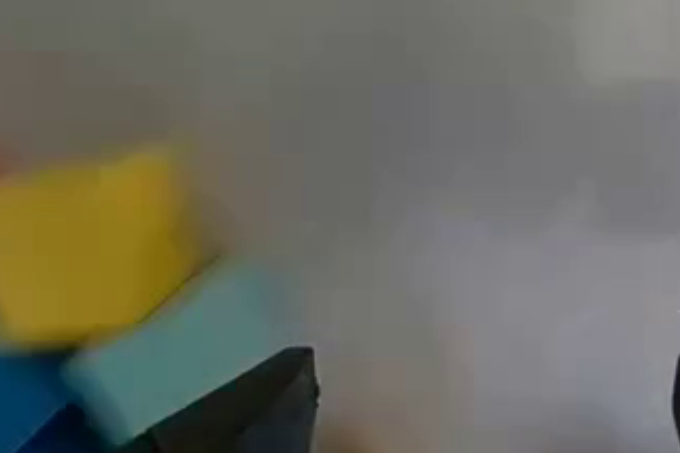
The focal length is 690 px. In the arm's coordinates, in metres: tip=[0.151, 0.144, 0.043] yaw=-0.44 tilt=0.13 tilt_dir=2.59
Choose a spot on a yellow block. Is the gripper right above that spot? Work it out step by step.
Yellow block: at (69, 239)
Spot straight below the gripper: (509, 272)
Error right in the image ≈ -0.081 m
Error up in the image ≈ 0.015 m
Image right, in the arm's axes = (cos(yaw), sin(yaw)) = (cos(-0.44), sin(-0.44)) = (0.905, -0.426)
Image up, in the arm's axes = (-sin(yaw), cos(yaw)) = (0.426, 0.905)
Move = error right × image right + error up × image up = -0.081 × (0.905, -0.426) + 0.015 × (0.426, 0.905) = (-0.067, 0.048) m
Target = tip + move = (0.151, 0.144) + (-0.067, 0.048) = (0.084, 0.192) m
Length of the move = √((-0.067)² + 0.048²) = 0.082 m
Lined up (within 0.02 m)? 0.082 ≥ 0.02, so no
